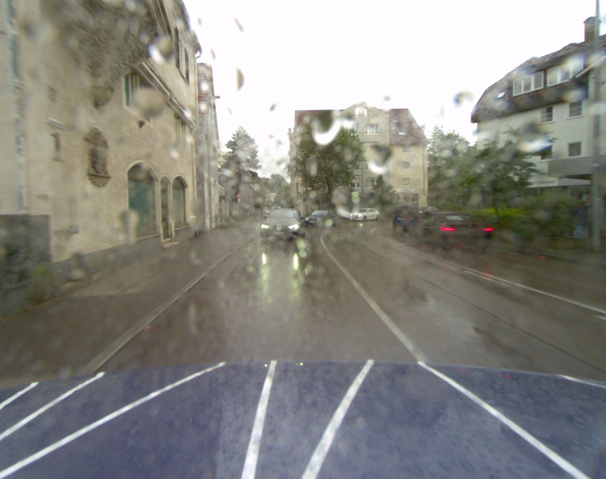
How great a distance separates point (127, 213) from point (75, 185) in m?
2.18

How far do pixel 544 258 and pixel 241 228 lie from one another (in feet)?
53.8

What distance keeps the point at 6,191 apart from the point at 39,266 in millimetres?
1271

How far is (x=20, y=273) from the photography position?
412 cm

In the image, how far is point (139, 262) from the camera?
24.8ft

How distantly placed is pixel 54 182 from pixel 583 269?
39.1 feet

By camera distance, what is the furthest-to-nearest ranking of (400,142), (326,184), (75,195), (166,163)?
(400,142) > (326,184) > (166,163) > (75,195)

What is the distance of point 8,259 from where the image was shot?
13.3 feet

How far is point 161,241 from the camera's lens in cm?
928

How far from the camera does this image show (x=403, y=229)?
841 inches

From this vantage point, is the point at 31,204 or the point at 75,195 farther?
the point at 75,195

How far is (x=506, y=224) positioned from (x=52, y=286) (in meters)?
14.4

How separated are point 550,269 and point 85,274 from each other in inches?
517

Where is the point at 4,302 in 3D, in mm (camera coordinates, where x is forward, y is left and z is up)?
(3514, 3976, -837)

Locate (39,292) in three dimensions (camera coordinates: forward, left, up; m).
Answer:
(3.99, 3.96, -0.80)

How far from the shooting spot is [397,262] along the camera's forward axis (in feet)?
28.5

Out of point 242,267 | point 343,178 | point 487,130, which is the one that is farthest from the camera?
point 343,178

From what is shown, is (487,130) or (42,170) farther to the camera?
(487,130)

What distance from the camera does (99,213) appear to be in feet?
18.6

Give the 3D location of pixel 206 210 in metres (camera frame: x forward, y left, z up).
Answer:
(16.35, 5.74, 1.71)

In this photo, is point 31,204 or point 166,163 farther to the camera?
point 166,163

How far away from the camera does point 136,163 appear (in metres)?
7.39

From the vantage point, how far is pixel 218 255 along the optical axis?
375 inches
